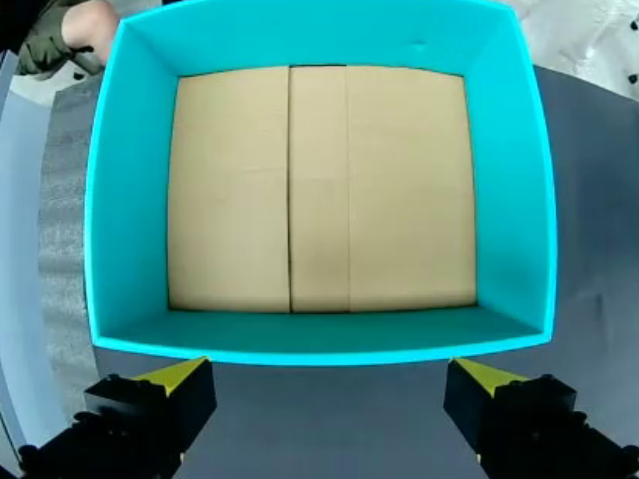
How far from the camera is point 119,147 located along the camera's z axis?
0.247 metres

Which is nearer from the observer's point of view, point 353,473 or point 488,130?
point 488,130

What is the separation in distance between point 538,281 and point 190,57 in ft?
1.351

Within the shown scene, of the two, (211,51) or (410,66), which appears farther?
(410,66)

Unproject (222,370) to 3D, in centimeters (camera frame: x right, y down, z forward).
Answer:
(-11.6, 15.4, 35.2)

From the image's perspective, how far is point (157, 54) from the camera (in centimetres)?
28.7

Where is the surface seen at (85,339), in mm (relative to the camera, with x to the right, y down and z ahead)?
(-334, 141, 359)

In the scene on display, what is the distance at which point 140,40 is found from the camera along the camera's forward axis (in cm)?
25.0

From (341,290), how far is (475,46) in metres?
0.304

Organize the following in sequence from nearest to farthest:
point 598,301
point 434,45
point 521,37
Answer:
point 521,37 → point 434,45 → point 598,301

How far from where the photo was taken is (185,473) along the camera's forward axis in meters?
0.353

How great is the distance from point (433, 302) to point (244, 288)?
8.16 inches

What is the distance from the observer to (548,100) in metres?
0.340

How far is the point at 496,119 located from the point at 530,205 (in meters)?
0.103

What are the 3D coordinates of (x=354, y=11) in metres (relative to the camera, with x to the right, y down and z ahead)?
(0.030, -0.208, 0.243)

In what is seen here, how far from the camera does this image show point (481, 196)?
12.78 inches

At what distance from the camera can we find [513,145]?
9.83 inches

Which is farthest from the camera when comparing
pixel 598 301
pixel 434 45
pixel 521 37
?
pixel 598 301

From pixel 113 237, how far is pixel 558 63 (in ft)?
5.581

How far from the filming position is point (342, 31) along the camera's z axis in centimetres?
27.6

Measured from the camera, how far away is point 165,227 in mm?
347

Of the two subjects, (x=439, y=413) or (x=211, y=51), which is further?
(x=439, y=413)

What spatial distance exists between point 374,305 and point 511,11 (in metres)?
0.333
